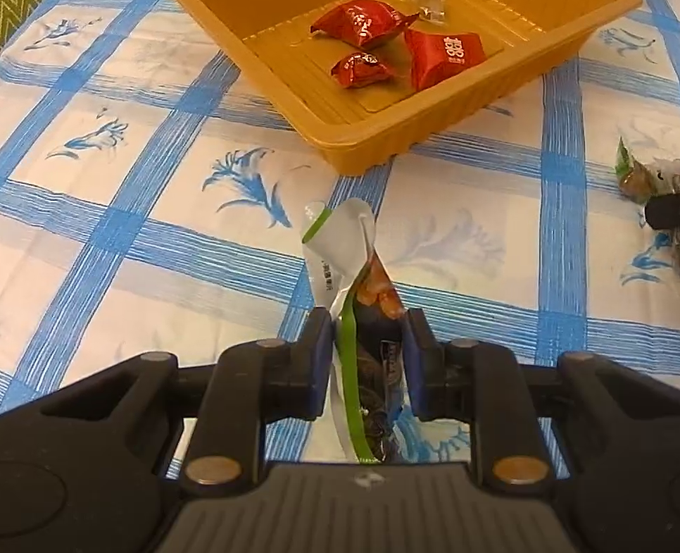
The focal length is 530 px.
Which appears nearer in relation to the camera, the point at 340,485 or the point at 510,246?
the point at 340,485

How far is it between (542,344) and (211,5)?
0.305 meters

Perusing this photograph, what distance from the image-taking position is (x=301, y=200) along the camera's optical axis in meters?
0.284

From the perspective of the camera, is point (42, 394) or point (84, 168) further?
point (84, 168)

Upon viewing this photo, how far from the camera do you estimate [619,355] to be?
0.754ft

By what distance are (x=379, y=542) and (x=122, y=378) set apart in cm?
5.7

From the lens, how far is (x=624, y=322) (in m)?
0.239

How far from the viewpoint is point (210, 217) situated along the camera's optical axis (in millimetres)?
278

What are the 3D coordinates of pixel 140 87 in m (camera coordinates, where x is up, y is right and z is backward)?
(0.129, -0.143, -0.336)

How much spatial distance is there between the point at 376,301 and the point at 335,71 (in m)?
0.228

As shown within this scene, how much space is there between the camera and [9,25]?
2.926 ft

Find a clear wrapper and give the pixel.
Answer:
(426, 2)

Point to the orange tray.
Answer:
[526,72]

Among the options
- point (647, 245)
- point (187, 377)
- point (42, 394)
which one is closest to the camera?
point (187, 377)

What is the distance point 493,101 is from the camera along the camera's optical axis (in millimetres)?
319

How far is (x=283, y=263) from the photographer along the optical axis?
0.263 m

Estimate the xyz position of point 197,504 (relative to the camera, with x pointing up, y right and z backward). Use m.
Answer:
(-0.028, -0.017, -0.059)

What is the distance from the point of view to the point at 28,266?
0.853 ft

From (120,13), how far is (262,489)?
0.450 m
